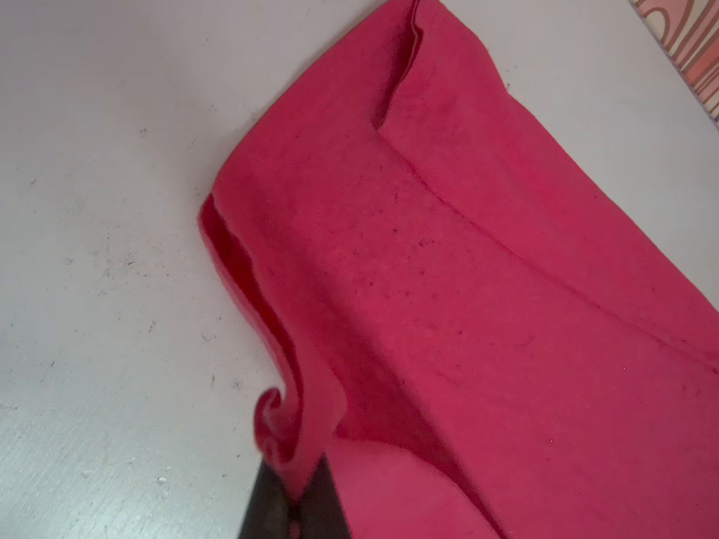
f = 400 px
Relative to the camera, the spot at pixel (472,389) sits at a depth of 28 cm.
The Euclidean distance from the spot at pixel (631,400) to the spot at pixel (672,192) measures 19 cm.
The scene depth at the spot at pixel (618,465) is 35 cm.
Relative to the camera, the spot at pixel (80,69) sits at a depth of 17 cm.
The camera's distance to the spot at pixel (672,192) is greater than its distance to the spot at pixel (631,400) by 6 cm.
The spot at pixel (275,231) and the spot at pixel (618,465) sit about 31 cm from each other.
